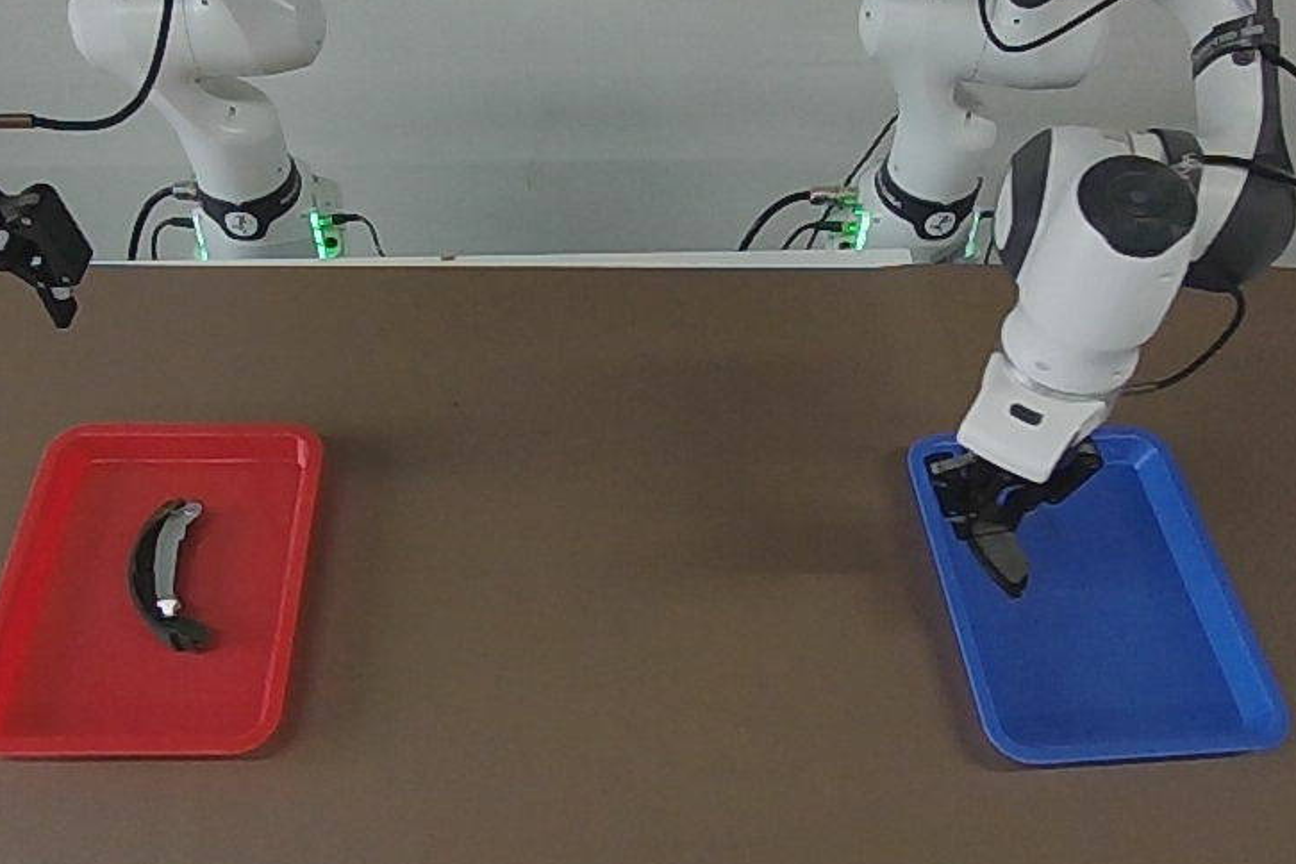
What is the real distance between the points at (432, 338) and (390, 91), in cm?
77.5
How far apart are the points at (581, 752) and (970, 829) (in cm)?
32.0
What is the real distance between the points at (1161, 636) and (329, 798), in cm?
73.6
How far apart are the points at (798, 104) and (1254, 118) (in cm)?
119.2
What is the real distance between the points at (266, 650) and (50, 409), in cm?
38.0
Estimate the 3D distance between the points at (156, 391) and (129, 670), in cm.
31.9
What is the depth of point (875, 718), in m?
0.938
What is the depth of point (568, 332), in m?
1.184
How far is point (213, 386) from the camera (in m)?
1.135
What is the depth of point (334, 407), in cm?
112.0
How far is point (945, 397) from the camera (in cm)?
114.0
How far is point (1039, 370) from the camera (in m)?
0.716
